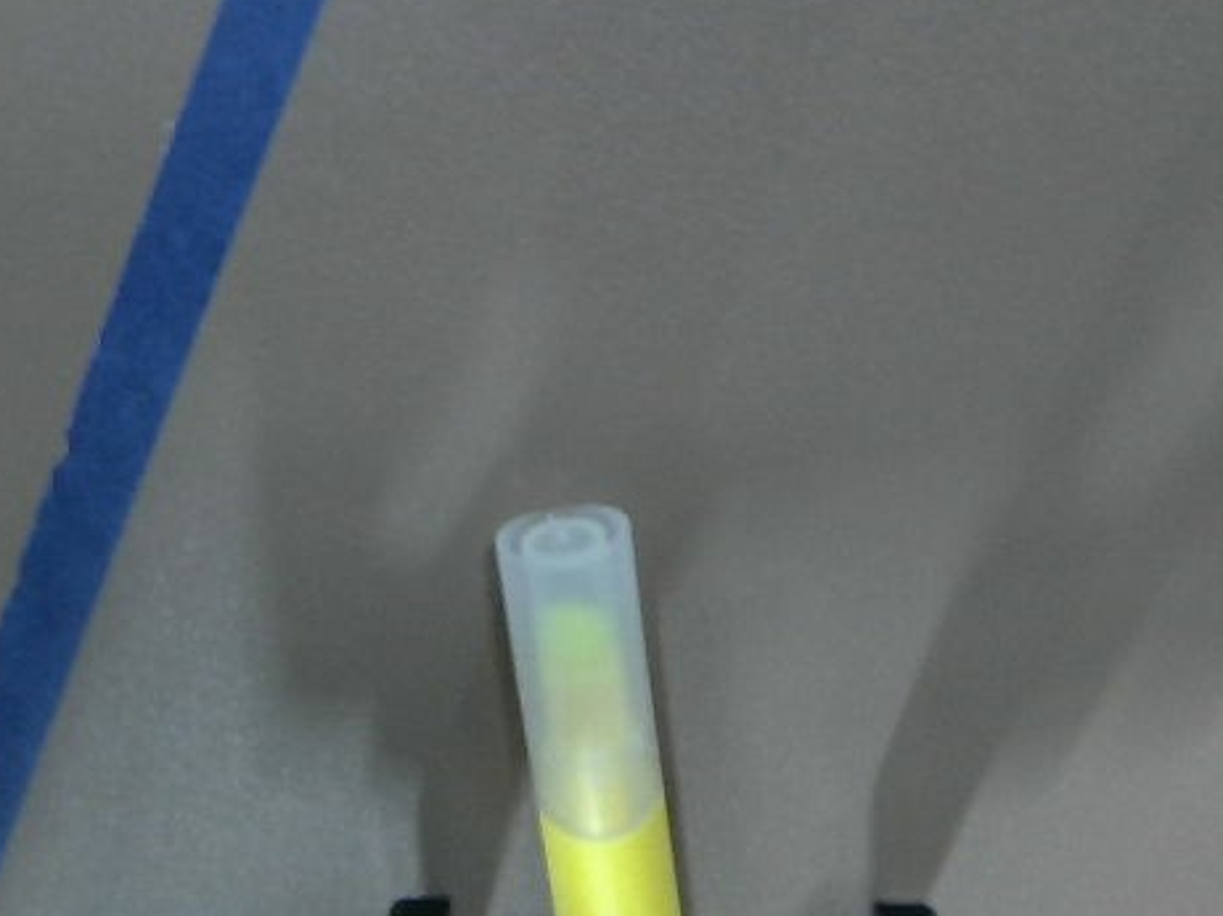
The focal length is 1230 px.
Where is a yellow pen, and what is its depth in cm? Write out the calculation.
Location: (565, 559)
Edge pixels: (528, 735), (651, 718)
Size in the image = √((651 − 528)² + (735 − 718)²) = 124 px
Physical size ≈ 1.5 cm
Depth = focal length × physical size ÷ size in the image = 1230 × 1.5 ÷ 124 = 14.9 cm
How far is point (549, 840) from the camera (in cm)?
14.8
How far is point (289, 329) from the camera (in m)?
0.142
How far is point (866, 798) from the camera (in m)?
0.159
